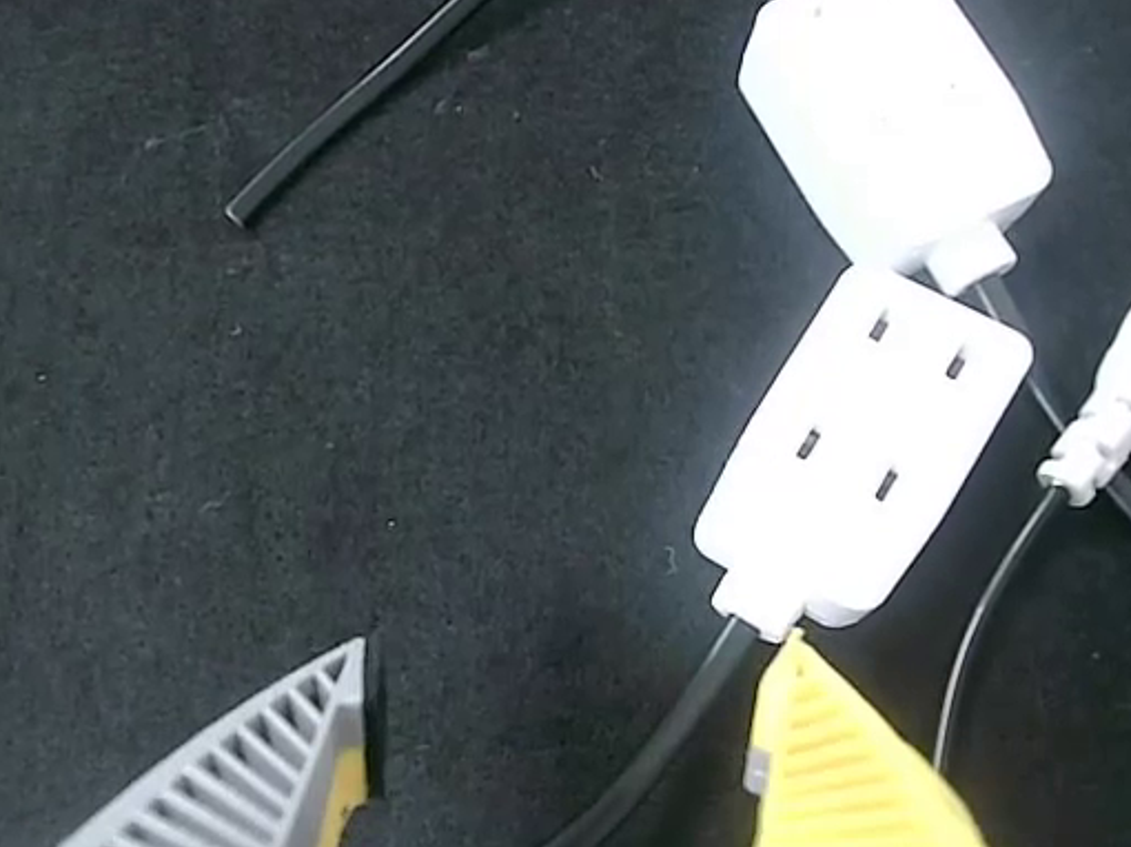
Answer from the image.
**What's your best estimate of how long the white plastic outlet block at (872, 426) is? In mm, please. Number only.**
57

